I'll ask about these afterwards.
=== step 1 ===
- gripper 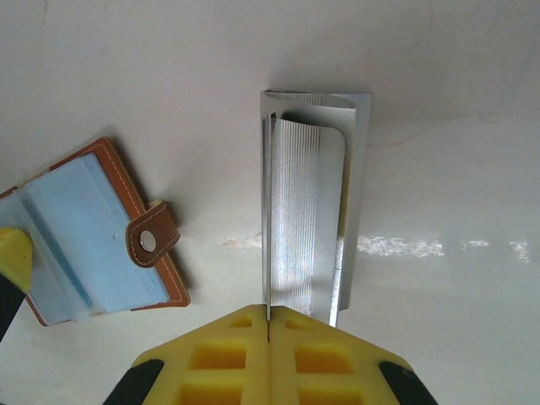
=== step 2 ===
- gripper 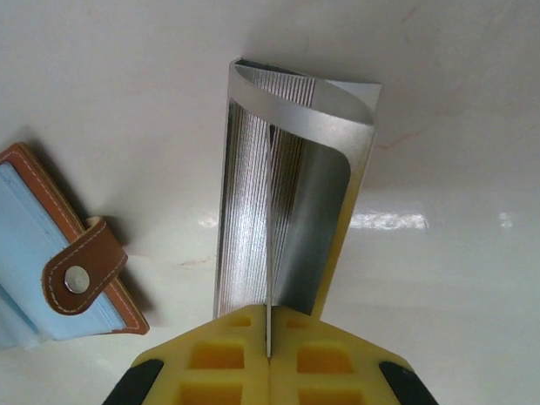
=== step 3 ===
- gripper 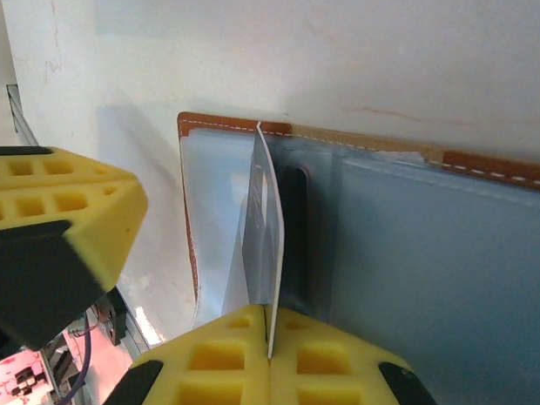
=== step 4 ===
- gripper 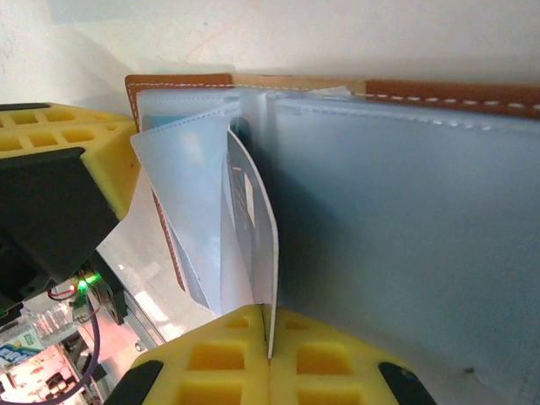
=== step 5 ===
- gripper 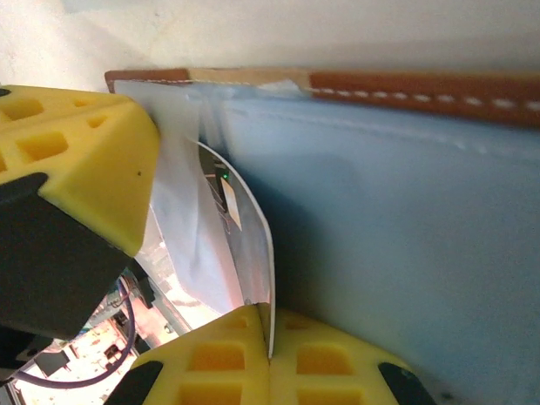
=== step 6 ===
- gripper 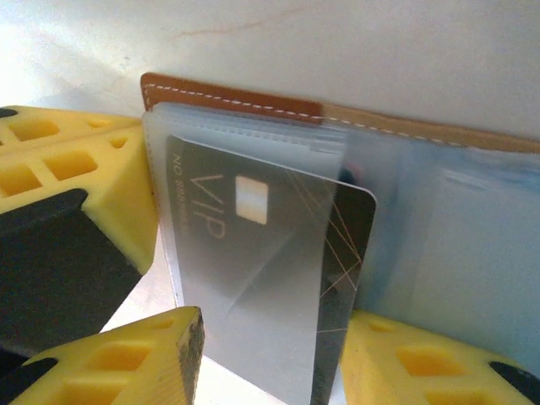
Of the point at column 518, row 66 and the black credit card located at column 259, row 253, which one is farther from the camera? black credit card located at column 259, row 253
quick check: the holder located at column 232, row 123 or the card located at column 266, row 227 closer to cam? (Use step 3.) card
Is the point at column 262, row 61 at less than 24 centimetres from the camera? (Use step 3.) yep
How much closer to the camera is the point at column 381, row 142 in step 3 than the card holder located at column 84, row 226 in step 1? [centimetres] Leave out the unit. 12
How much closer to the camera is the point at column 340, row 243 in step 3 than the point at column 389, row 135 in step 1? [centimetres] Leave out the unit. 4
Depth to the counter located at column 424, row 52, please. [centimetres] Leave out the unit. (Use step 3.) 7
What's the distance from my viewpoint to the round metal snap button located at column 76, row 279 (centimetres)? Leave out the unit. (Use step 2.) 12
